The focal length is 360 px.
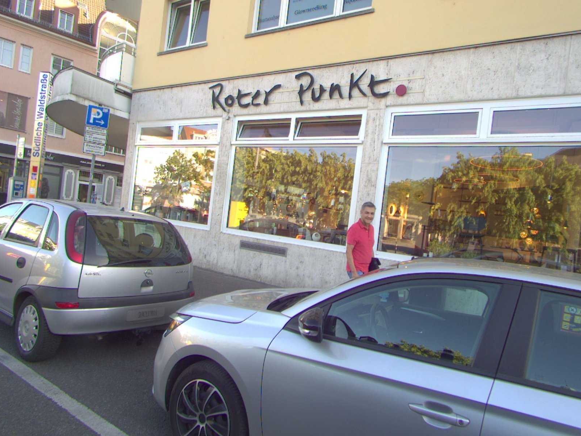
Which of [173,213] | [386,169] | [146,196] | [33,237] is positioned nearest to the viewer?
[33,237]

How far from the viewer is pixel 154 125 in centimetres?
993

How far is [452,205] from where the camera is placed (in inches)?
718

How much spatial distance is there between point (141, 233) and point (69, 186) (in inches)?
977

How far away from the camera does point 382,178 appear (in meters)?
6.35

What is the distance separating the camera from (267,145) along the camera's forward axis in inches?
307

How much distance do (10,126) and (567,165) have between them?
28615 millimetres

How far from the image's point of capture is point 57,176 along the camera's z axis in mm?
24673

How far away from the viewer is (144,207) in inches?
408

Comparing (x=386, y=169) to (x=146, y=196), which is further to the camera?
(x=146, y=196)

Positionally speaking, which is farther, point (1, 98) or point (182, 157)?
point (1, 98)

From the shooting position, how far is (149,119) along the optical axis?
395 inches

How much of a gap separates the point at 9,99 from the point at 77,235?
84.1ft

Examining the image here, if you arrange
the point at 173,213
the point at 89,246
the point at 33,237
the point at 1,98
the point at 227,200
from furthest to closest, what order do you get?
the point at 1,98 → the point at 173,213 → the point at 227,200 → the point at 33,237 → the point at 89,246

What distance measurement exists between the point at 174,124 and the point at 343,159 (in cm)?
613

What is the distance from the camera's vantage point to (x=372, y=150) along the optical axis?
6441 millimetres

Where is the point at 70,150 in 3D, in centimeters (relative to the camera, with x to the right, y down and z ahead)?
(-1470, -433, 2478)

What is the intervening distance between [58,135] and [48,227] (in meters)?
25.3

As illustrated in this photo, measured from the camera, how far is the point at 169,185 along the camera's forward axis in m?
9.80

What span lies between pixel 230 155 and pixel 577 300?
753 cm

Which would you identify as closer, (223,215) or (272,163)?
(223,215)

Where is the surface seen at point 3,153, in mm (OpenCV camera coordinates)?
(-17517, -3753, 22793)

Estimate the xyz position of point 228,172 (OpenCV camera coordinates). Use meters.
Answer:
(-1.41, -1.02, 8.34)
